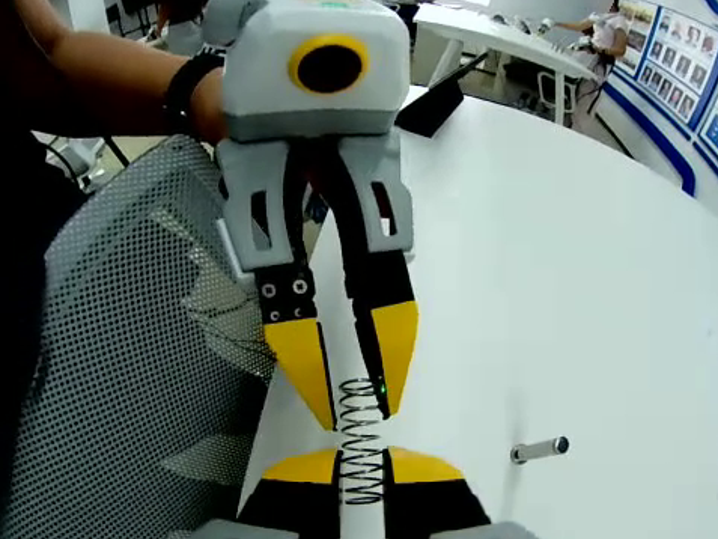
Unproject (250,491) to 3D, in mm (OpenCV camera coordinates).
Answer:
(-77, 151, 171)

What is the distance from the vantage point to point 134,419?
5.77 inches

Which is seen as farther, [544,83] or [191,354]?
[544,83]

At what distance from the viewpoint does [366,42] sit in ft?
0.312

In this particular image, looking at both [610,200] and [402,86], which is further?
[610,200]

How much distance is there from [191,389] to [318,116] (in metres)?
0.191

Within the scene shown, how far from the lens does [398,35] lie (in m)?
0.099

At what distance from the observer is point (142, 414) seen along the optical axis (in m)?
0.153

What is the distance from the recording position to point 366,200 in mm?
137

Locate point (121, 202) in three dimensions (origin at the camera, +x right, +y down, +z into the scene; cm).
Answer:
(-13.9, -4.3, 14.7)

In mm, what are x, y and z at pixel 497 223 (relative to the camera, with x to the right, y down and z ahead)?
(154, -54, 331)

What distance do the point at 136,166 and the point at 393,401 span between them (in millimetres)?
195

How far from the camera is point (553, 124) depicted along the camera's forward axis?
21.31 inches

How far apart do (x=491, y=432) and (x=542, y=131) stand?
0.561 m

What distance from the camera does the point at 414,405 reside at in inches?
8.41

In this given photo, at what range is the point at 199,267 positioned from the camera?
202mm

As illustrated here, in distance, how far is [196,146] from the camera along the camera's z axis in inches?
7.21

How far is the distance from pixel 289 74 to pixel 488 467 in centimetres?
25.9

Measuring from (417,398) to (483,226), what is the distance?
20.2 centimetres

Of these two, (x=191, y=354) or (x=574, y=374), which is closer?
(x=191, y=354)

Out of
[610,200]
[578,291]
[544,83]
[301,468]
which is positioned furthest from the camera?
[544,83]

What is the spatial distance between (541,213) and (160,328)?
0.412 metres

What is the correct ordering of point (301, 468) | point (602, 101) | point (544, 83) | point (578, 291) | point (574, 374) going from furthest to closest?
1. point (602, 101)
2. point (544, 83)
3. point (578, 291)
4. point (574, 374)
5. point (301, 468)
